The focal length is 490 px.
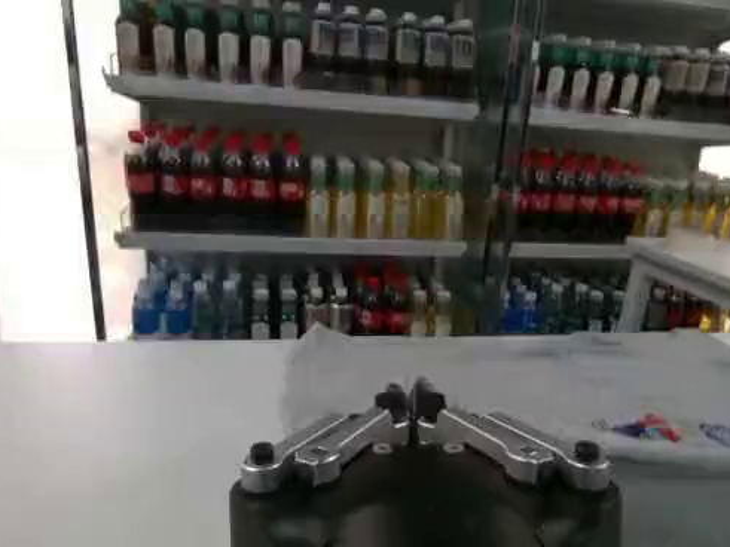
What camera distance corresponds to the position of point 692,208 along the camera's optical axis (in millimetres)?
1433

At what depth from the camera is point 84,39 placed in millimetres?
1628

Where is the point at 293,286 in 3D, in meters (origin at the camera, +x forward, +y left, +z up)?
(1.395, 0.200, -0.036)

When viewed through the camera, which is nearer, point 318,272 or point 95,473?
point 95,473

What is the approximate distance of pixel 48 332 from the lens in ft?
6.28

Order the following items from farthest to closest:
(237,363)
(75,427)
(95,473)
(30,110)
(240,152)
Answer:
(30,110), (240,152), (237,363), (75,427), (95,473)

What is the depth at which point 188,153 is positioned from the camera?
47.56 inches

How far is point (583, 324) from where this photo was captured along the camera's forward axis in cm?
147.2

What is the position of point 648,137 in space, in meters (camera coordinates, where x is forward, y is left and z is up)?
(1.696, -1.001, 0.479)

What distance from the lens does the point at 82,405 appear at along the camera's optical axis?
398mm

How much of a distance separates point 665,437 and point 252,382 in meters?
0.36

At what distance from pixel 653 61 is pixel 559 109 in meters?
0.29

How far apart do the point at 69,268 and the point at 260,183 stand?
107.3cm

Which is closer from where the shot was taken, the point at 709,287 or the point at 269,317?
the point at 709,287

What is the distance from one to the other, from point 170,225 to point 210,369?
864mm

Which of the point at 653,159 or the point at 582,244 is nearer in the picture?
the point at 582,244

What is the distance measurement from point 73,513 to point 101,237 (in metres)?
1.74

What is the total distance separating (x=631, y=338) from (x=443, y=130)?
45.71 inches

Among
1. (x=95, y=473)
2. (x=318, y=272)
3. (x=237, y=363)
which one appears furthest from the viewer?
(x=318, y=272)

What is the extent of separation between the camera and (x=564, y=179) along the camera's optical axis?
1364 millimetres

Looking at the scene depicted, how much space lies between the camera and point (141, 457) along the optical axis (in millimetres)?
342

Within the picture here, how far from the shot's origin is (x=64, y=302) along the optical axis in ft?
6.20

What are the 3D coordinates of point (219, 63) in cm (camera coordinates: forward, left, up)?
(117.1, 34.3, 49.6)
